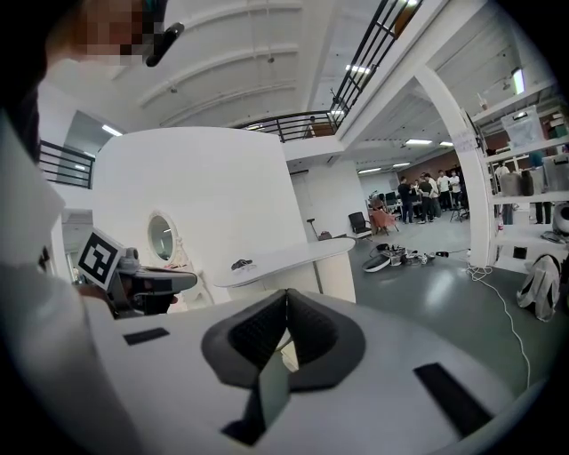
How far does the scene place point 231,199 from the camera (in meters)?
1.349

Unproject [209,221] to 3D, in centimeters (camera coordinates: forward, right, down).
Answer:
(134.0, -83.5, -3.5)

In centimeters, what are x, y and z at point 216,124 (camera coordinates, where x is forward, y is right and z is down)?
(462.5, -302.3, -434.6)

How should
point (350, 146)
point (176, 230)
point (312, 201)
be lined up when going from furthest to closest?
point (312, 201)
point (350, 146)
point (176, 230)

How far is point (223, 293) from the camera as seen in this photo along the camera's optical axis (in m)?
1.359

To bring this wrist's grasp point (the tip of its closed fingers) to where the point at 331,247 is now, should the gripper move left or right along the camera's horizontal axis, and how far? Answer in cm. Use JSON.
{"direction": "right", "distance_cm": 36.8}

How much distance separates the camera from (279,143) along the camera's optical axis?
1384 mm

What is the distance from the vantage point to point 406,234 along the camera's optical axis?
2.915 m

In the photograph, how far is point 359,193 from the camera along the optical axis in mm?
3977

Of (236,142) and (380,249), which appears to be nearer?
(236,142)

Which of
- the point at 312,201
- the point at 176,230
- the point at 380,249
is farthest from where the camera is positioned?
the point at 312,201

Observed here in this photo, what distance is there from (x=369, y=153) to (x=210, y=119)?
606.5 centimetres

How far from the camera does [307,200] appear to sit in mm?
3910

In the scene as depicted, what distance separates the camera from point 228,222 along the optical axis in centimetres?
135.5

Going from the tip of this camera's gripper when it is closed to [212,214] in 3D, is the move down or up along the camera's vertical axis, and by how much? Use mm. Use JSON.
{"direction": "up", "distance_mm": 165}

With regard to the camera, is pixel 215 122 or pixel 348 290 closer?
pixel 348 290

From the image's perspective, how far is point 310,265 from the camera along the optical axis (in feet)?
4.611

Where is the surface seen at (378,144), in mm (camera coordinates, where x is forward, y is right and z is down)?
(2850, 2458, -2157)

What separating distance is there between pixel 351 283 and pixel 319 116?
12.979 ft

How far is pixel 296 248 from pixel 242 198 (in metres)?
0.758

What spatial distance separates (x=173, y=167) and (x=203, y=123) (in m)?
5.038

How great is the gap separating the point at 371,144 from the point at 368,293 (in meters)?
3.517

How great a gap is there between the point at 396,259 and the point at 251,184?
2164 millimetres

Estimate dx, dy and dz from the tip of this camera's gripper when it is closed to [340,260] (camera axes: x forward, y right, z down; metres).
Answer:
(0.877, 0.425, 0.226)

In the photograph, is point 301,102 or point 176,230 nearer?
point 176,230

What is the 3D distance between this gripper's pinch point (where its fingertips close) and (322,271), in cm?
104.1

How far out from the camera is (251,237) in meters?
1.373
